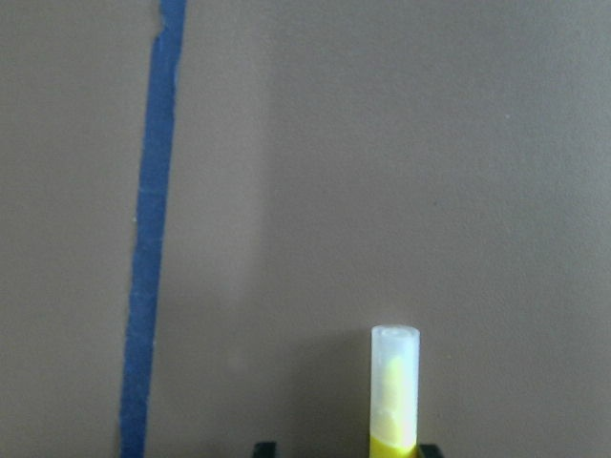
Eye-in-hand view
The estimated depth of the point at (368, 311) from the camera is 0.155m.
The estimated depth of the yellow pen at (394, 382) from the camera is 0.147m.
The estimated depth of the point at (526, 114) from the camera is 0.151m.
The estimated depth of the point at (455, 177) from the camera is 0.152m.
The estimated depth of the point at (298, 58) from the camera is 0.149m.
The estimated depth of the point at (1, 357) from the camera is 0.156m.
